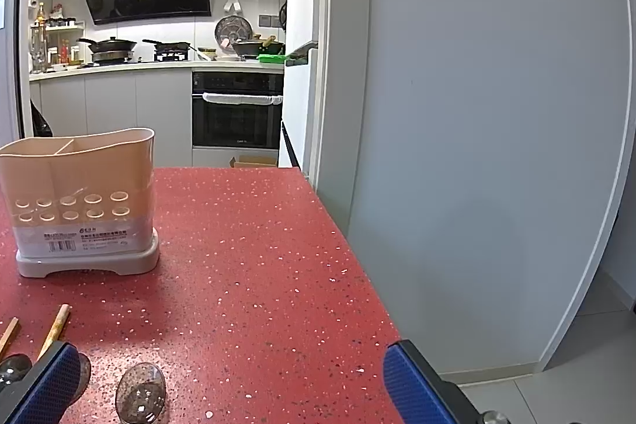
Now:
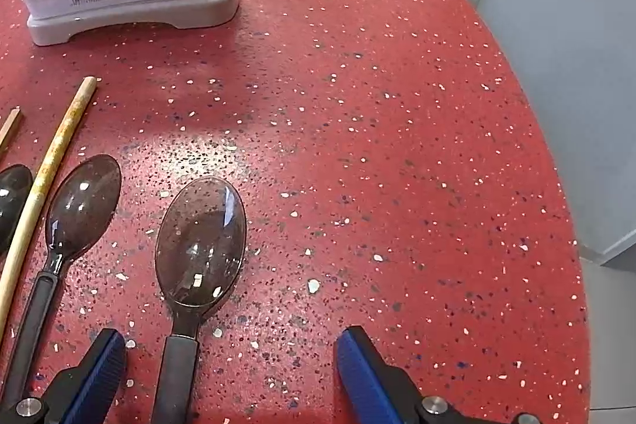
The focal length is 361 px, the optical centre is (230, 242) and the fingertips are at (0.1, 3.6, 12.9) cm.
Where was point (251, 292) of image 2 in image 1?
[171, 420]
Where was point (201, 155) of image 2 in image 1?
[138, 353]
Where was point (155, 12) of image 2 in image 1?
[104, 263]
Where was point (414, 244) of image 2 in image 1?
[272, 386]
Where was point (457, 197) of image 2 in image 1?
[303, 355]
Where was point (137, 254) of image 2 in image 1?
[104, 405]
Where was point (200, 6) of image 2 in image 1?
[133, 259]
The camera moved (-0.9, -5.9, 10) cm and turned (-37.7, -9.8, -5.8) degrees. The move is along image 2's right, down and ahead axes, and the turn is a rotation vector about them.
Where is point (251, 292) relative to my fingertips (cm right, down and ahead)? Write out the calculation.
Match in image 1: (171, 420)
Lens distortion: too large to triangulate
Estimated depth ~ 13.3 cm
Right of the camera = (x - centre x) * depth / focal length = (251 - 230) * 13.3 / 361 = 0.8 cm
Down from the camera = (y - centre y) * depth / focal length = (292 - 242) * 13.3 / 361 = 1.8 cm
Offset = (right, down, depth) - fingertips = (0.8, 1.8, 13.3) - (0.1, 3.6, 12.9) = (0.7, -1.8, 0.4) cm
Is that point where the fingertips would close? maybe
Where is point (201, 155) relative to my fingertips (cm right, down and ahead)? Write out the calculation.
Match in image 1: (138, 353)
Lens distortion: too large to triangulate
Estimated depth ~ 16.1 cm
Right of the camera = (x - centre x) * depth / focal length = (201 - 230) * 16.1 / 361 = -1.3 cm
Down from the camera = (y - centre y) * depth / focal length = (155 - 242) * 16.1 / 361 = -3.9 cm
Offset = (right, down, depth) - fingertips = (-1.3, -3.9, 16.1) - (0.1, 3.6, 12.9) = (-1.4, -7.5, 3.2) cm
Is that point where the fingertips would close? no
